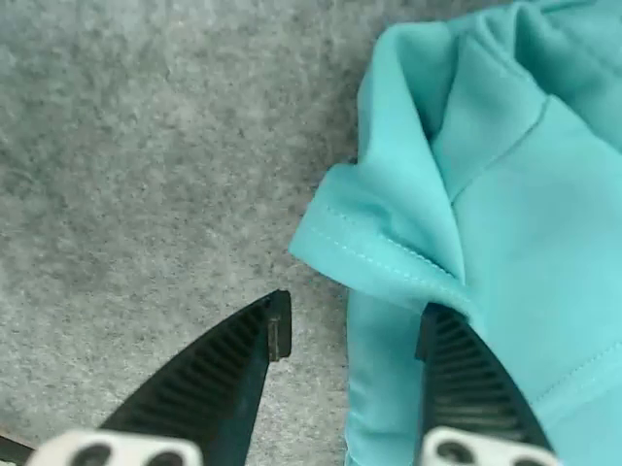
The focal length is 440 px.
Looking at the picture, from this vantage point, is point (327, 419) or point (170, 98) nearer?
point (170, 98)

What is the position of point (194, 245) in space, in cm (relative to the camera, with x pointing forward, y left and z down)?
(14.2, 4.1, 0.4)

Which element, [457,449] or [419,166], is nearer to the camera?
[457,449]

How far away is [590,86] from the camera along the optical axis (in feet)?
0.330

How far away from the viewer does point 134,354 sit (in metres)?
0.167

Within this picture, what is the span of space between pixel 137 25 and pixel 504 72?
0.292ft

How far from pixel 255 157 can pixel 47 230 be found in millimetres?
73

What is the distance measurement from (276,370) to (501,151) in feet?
0.367

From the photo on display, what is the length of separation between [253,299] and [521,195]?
9.0 centimetres

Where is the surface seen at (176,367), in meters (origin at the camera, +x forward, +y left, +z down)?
(0.095, 0.031, 0.029)

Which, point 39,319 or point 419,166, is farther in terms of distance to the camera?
point 39,319

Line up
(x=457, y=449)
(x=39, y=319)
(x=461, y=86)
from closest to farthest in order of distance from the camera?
1. (x=457, y=449)
2. (x=461, y=86)
3. (x=39, y=319)

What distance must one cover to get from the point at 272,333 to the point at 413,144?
0.061 metres

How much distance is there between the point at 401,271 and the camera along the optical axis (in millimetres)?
116

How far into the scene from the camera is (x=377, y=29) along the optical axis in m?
0.109

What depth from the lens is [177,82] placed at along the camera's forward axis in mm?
117

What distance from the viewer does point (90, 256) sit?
0.479 ft

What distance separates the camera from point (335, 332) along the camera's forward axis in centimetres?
15.6

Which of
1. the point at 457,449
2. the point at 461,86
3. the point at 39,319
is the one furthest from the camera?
the point at 39,319

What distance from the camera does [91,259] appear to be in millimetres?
146

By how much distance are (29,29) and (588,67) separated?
0.136m

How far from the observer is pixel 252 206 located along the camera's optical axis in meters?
0.135

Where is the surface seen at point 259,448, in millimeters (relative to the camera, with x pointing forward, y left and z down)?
(189, 26, 92)
